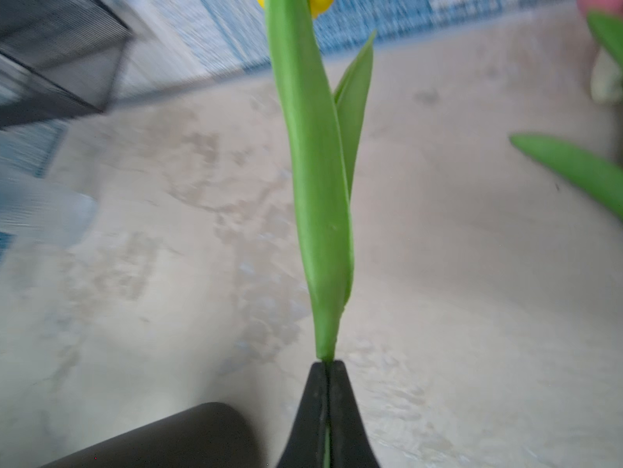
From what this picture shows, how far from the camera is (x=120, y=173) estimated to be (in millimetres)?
445

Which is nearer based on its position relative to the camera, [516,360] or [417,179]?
[516,360]

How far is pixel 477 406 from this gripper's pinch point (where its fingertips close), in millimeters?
138

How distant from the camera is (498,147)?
206mm

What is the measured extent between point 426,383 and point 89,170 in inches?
23.82

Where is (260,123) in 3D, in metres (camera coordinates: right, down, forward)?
(-0.064, -0.132, 0.338)

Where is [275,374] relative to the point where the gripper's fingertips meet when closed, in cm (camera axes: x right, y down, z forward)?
(-3.5, 6.4, 13.7)

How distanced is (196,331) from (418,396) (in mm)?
219

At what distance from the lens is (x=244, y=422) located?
0.755 ft

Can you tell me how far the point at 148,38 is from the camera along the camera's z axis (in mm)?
405

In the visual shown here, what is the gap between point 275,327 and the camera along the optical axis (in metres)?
0.244

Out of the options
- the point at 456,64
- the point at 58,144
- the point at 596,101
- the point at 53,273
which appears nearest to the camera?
the point at 596,101

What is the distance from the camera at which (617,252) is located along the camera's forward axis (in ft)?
0.514

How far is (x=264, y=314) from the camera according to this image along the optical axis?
253 millimetres

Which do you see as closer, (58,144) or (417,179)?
(417,179)

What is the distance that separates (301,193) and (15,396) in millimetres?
534

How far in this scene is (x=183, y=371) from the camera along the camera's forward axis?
274 millimetres

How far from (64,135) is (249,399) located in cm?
68.1

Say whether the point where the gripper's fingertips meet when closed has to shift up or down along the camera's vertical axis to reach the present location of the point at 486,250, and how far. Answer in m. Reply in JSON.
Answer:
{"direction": "up", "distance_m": 0.038}

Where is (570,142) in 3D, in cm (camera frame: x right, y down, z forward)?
(19.5, -6.4, 18.5)

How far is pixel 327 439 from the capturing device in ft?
0.215

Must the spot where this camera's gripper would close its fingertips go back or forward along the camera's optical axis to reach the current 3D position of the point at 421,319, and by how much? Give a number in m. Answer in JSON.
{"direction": "forward", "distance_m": 0.100}

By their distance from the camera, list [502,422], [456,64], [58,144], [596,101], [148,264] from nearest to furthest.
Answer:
[502,422], [596,101], [456,64], [148,264], [58,144]

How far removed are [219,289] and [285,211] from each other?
0.103 m

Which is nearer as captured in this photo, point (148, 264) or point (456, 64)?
point (456, 64)

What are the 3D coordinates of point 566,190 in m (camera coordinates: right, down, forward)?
(0.184, -0.030, 0.178)

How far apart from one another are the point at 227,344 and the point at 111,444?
104 mm
